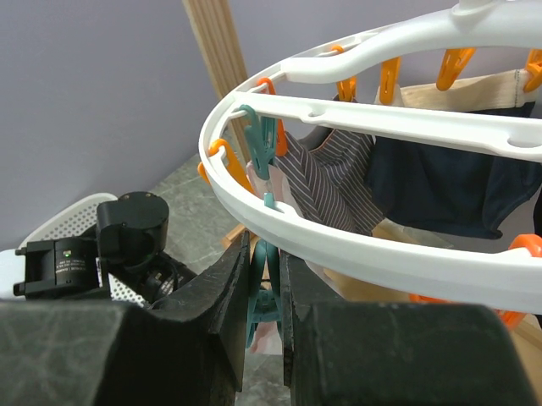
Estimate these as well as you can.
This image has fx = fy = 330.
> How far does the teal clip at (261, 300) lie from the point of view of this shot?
141 millimeters.
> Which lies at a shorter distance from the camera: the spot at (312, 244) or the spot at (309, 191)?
The spot at (312, 244).
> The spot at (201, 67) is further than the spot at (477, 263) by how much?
702 millimeters.
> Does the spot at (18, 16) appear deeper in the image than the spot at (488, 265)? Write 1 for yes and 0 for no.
1
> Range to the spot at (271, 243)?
132 millimeters.
